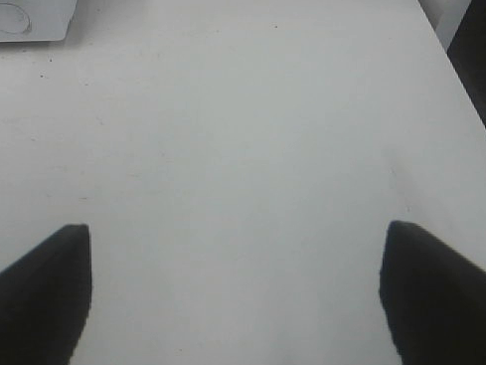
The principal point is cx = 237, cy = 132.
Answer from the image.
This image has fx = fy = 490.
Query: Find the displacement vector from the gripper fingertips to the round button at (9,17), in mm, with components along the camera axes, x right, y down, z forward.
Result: [-218, -139, 359]
